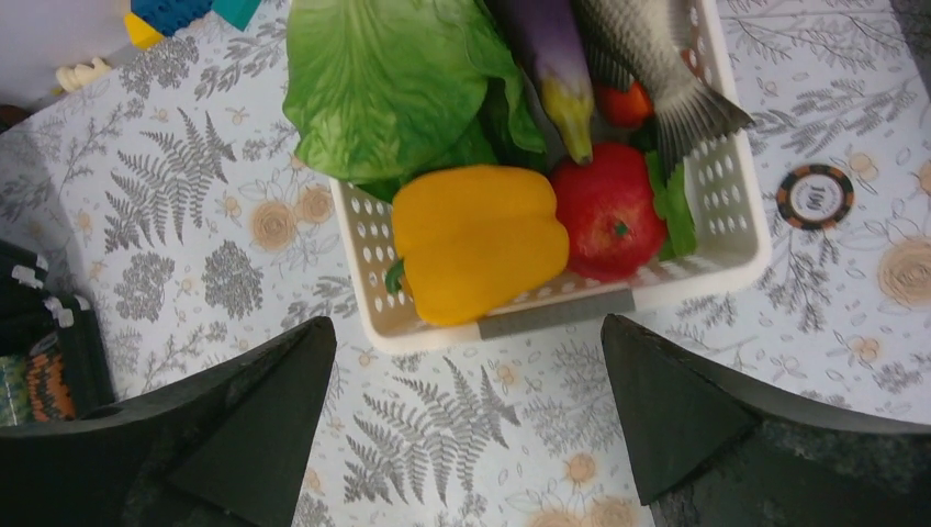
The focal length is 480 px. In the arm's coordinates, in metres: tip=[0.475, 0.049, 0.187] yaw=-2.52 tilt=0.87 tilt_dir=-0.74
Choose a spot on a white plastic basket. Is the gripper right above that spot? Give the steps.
White plastic basket: at (726, 266)
Where the gripper would land: (508, 303)
Offset right in the picture ≈ 0.101 m
Offset up in the picture ≈ 0.017 m
Picture right, in the arm's axes = (cos(yaw), sin(yaw)) = (cos(-2.52), sin(-2.52)) = (-0.813, -0.582)
Picture up, in the arm's axes = (-sin(yaw), cos(yaw)) = (0.582, -0.813)
Move = offset right × picture right + offset up × picture up = 0.101 × (-0.813, -0.582) + 0.017 × (0.582, -0.813) = (-0.072, -0.073) m
New position = tip + move = (0.475, 0.049) + (-0.072, -0.073) = (0.403, -0.024) m
Distance to move = √((-0.072)² + (-0.073)²) = 0.103 m
Lined up (within 0.02 m)? 0.103 ≥ 0.02, so no
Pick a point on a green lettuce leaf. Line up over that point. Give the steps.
Green lettuce leaf: at (395, 60)
Where the gripper would land: (508, 303)
Offset right in the picture ≈ -0.055 m
Offset up in the picture ≈ 0.118 m
Picture right, in the arm's axes = (cos(yaw), sin(yaw)) = (cos(-2.52), sin(-2.52)) = (-0.813, -0.582)
Picture up, in the arm's axes = (-sin(yaw), cos(yaw)) = (0.582, -0.813)
Move = offset right × picture right + offset up × picture up = -0.055 × (-0.813, -0.582) + 0.118 × (0.582, -0.813) = (0.113, -0.064) m
New position = tip + move = (0.475, 0.049) + (0.113, -0.064) = (0.588, -0.015) m
Distance to move = √(0.113² + (-0.064)²) = 0.130 m
Lined up before moving (within 0.02 m)? 0.130 ≥ 0.02, so no
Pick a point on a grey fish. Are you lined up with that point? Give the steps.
Grey fish: at (635, 32)
Where the gripper would land: (508, 303)
Offset right in the picture ≈ 0.059 m
Offset up in the picture ≈ 0.135 m
Picture right, in the arm's axes = (cos(yaw), sin(yaw)) = (cos(-2.52), sin(-2.52)) = (-0.813, -0.582)
Picture up, in the arm's axes = (-sin(yaw), cos(yaw)) = (0.582, -0.813)
Move = offset right × picture right + offset up × picture up = 0.059 × (-0.813, -0.582) + 0.135 × (0.582, -0.813) = (0.031, -0.144) m
New position = tip + move = (0.475, 0.049) + (0.031, -0.144) = (0.506, -0.095) m
Distance to move = √(0.031² + (-0.144)²) = 0.147 m
Lined up (within 0.02 m)? 0.147 ≥ 0.02, so no
